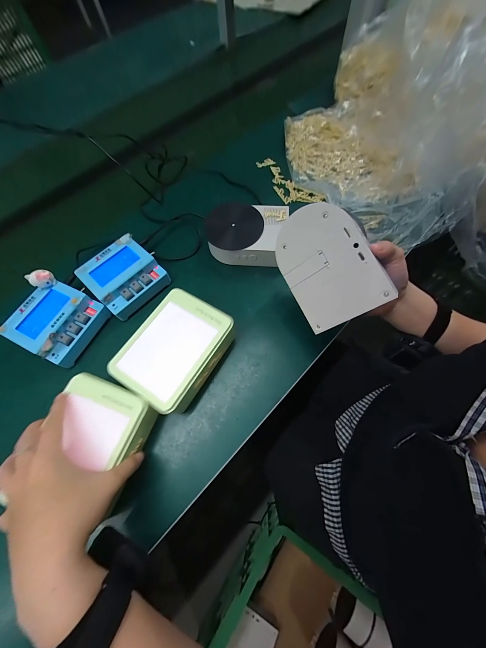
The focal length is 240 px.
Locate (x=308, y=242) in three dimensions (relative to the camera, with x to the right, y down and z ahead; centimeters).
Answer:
(7.4, -9.3, 27.7)

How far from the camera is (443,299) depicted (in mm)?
903

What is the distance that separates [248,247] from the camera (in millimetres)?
375

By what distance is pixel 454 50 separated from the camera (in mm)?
298

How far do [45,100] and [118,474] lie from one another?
1258mm

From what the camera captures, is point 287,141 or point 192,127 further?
point 192,127

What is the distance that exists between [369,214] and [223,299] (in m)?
0.302

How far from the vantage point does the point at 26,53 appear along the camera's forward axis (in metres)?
1.189

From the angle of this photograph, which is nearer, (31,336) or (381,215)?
(31,336)

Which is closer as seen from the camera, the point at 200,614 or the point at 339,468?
the point at 339,468

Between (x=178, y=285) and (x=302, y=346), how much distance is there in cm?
22.3

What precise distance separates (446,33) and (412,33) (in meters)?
0.114

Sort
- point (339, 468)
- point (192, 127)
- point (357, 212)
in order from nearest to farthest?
point (339, 468)
point (357, 212)
point (192, 127)

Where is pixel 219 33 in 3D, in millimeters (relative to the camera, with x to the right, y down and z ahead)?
(-87, -1066, 885)

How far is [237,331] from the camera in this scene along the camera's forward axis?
1.213ft

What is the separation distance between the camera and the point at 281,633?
2.001ft

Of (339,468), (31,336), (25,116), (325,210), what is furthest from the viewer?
(25,116)

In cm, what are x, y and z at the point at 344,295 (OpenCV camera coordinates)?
(11.3, -3.1, 26.7)

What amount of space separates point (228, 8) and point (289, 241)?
3.315 feet

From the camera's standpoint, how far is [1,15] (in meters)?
1.041

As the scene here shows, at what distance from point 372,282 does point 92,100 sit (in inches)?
50.45

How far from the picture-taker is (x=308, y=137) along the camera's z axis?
0.518 metres

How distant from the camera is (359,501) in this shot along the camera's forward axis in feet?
1.103
